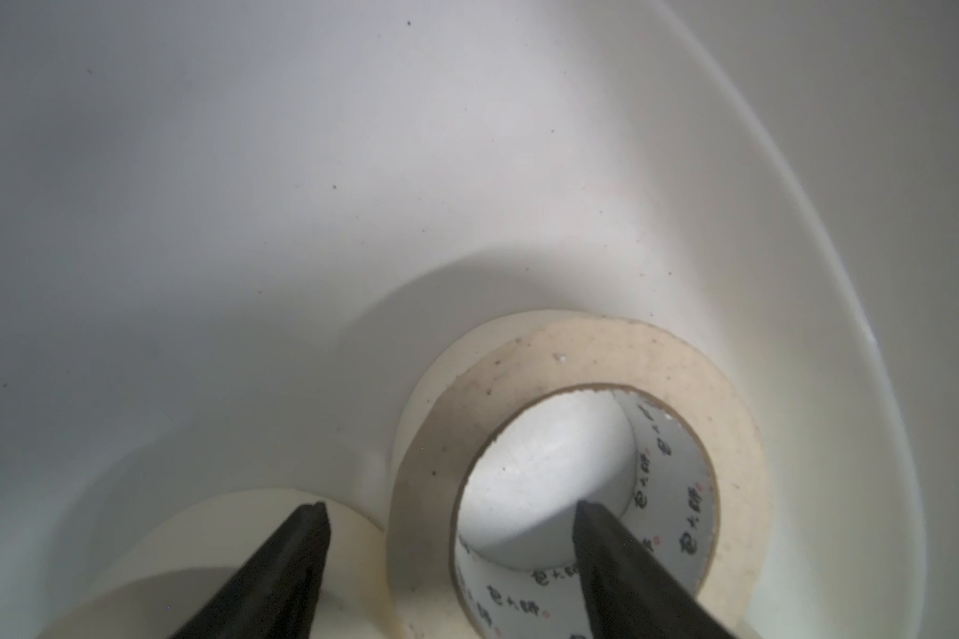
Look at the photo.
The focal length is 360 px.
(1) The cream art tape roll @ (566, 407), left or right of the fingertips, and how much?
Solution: 4.5cm right
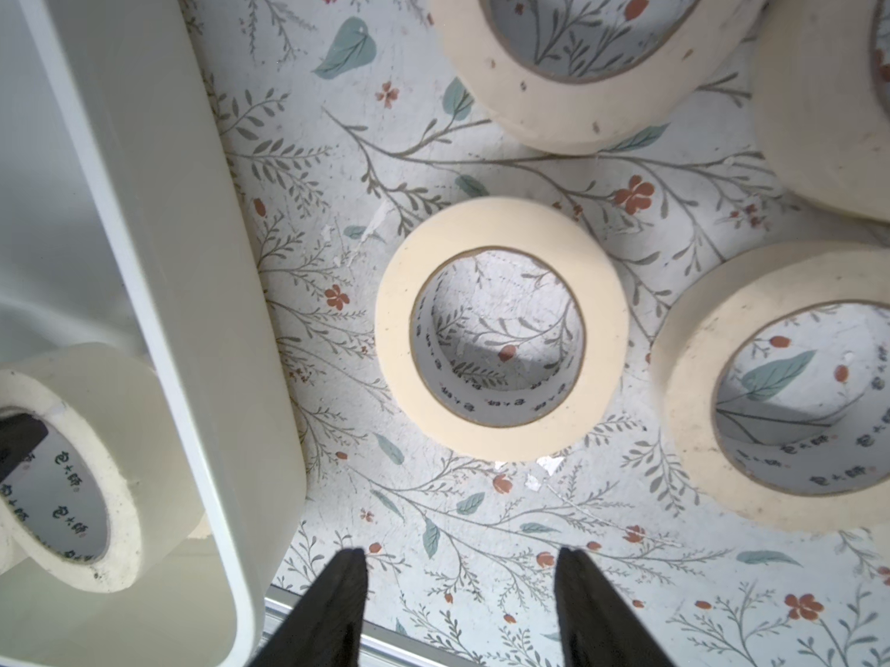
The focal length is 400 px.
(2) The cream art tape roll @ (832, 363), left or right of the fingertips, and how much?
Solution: 17.1cm right
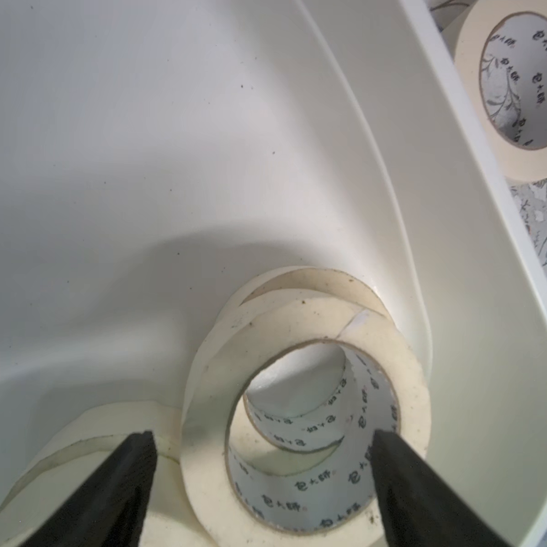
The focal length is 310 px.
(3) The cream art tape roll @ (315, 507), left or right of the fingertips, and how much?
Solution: 2.7cm right
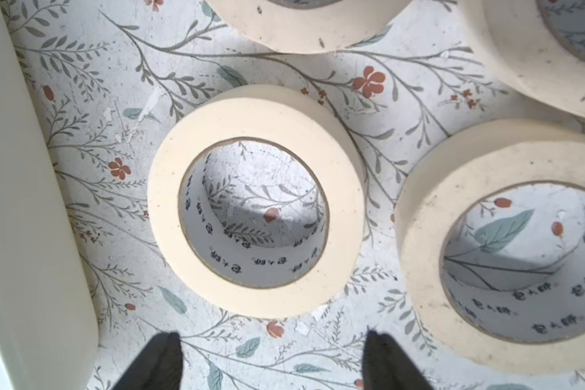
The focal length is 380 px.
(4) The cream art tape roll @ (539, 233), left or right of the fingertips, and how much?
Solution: 14.2cm right
